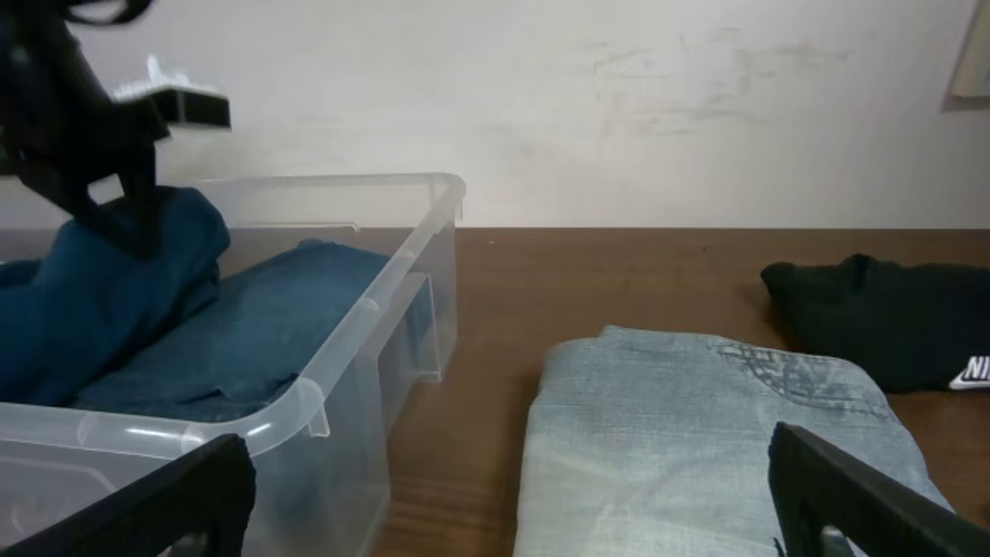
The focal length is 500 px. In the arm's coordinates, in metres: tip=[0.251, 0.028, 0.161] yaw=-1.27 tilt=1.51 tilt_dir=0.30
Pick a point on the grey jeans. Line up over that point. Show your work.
Grey jeans: pixel (661, 404)
Where the gripper would land: below the picture
Gap right in the picture ≈ 0.085 m
Gap up in the picture ≈ 0.141 m
Picture right, in the arm's axes = (cos(yaw), sin(yaw)) = (cos(-1.27), sin(-1.27)) = (0.296, -0.955)
Picture up, in the arm's axes = (-sin(yaw), cos(yaw)) = (0.955, 0.296)
Move = gap right × picture right + gap up × picture up = 0.085 × (0.296, -0.955) + 0.141 × (0.955, 0.296) = (0.160, -0.039) m
Goal = tip + move = (0.251, 0.028) + (0.160, -0.039) = (0.411, -0.011) m
Distance to move = √(0.160² + (-0.039)²) = 0.165 m
Lined up before moving (within 0.02 m)? 0.165 ≥ 0.02, so no
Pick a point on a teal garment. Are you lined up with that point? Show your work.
Teal garment: pixel (95, 300)
Where the gripper would land: below the picture
Gap right in the picture ≈ -0.272 m
Gap up in the picture ≈ 0.216 m
Picture right, in the arm's axes = (cos(yaw), sin(yaw)) = (cos(-1.27), sin(-1.27)) = (0.296, -0.955)
Picture up, in the arm's axes = (-sin(yaw), cos(yaw)) = (0.955, 0.296)
Move = gap right × picture right + gap up × picture up = -0.272 × (0.296, -0.955) + 0.216 × (0.955, 0.296) = (0.126, 0.324) m
Goal = tip + move = (0.251, 0.028) + (0.126, 0.324) = (0.377, 0.352) m
Distance to move = √(0.126² + 0.324²) = 0.348 m
Lined up (within 0.02 m)? 0.348 ≥ 0.02, so no
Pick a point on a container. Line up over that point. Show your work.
Container: pixel (78, 454)
Where the gripper would land: below the picture
Gap right in the picture ≈ -0.165 m
Gap up in the picture ≈ 0.069 m
Picture right, in the arm's axes = (cos(yaw), sin(yaw)) = (cos(-1.27), sin(-1.27)) = (0.296, -0.955)
Picture up, in the arm's axes = (-sin(yaw), cos(yaw)) = (0.955, 0.296)
Move = gap right × picture right + gap up × picture up = -0.165 × (0.296, -0.955) + 0.069 × (0.955, 0.296) = (0.017, 0.178) m
Goal = tip + move = (0.251, 0.028) + (0.017, 0.178) = (0.268, 0.206) m
Distance to move = √(0.017² + 0.178²) = 0.179 m
Lined up before moving (within 0.02 m)? 0.179 ≥ 0.02, so no
